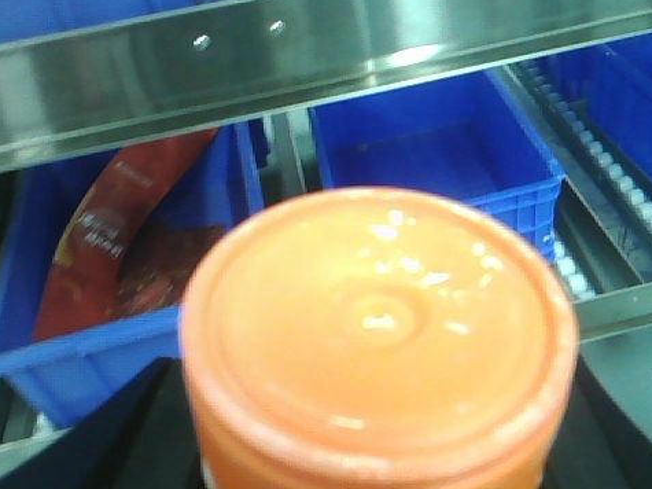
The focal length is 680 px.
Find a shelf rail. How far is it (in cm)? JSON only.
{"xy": [346, 37], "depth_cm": 53.3}
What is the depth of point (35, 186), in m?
1.185
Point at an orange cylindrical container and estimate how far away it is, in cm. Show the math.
Location: (379, 320)
Opposite edges: (184, 376), (573, 376)
Span in pixels = 573 - 184 = 389 px
Physical span ≈ 4.7 cm
Distance from the camera = focal length × physical span / span in pixels = 680 × 4.7 / 389 = 8.2 cm
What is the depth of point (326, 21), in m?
0.515
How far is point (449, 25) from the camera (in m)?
0.554
